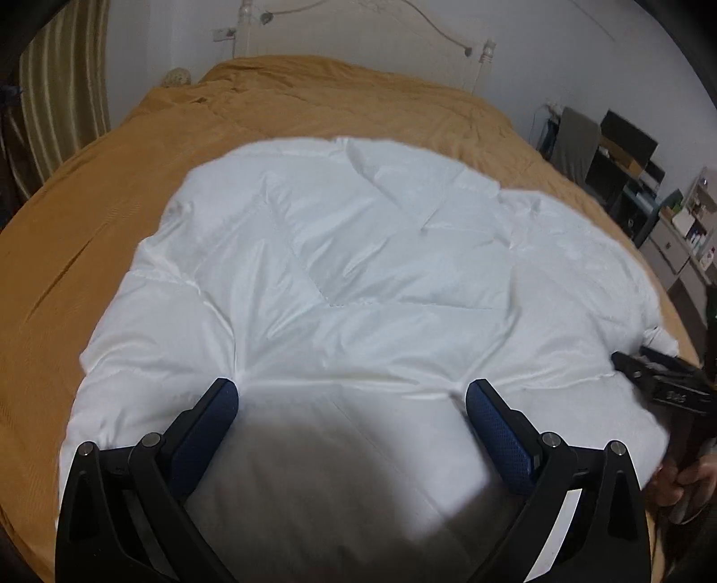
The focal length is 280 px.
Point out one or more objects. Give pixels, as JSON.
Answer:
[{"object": "white quilted duvet", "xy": [358, 269]}, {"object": "tan-covered bed", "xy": [89, 215]}]

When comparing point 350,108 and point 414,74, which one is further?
point 414,74

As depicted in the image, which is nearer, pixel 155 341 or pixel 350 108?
pixel 155 341

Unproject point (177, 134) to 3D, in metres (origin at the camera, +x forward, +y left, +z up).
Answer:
(0.414, 0.364, 0.346)

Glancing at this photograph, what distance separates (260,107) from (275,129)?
192 millimetres

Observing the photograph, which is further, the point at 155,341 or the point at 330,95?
the point at 330,95

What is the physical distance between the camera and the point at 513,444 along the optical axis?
0.068 meters

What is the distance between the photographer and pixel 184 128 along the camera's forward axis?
17.39 inches

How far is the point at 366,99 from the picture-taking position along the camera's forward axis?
2.373ft

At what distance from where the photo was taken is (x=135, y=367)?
0.337 ft

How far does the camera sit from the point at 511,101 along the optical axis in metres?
1.425

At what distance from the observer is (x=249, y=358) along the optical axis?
11.8 centimetres

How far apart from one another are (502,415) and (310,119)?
0.689 m

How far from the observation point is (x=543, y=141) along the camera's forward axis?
66.47 inches

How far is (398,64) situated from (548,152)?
137.5 centimetres

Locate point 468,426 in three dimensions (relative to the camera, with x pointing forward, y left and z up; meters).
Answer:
(0.104, -0.050, -0.054)

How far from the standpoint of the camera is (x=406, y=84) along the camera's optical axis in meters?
1.049

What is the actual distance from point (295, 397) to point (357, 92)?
100.1 centimetres
